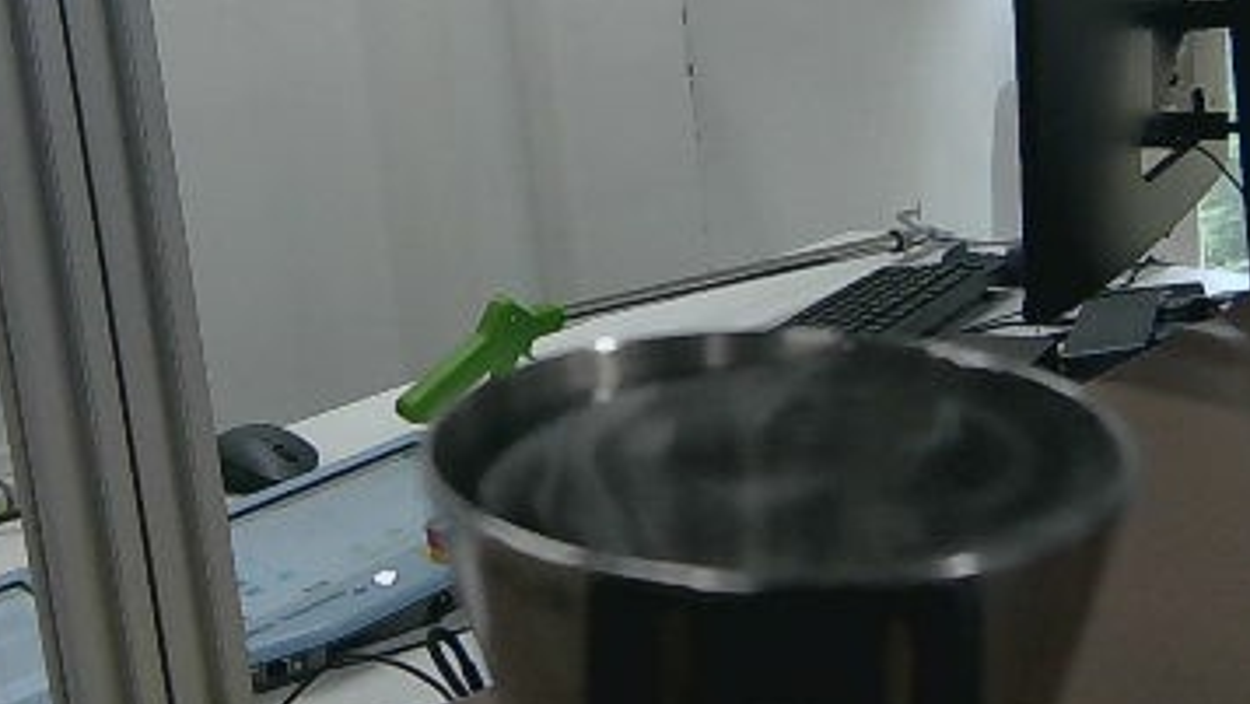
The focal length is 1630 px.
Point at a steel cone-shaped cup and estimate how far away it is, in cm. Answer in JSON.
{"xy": [884, 492], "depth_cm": 12.7}
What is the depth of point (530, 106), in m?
2.734
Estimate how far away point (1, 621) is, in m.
0.973
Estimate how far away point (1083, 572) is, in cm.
9.9
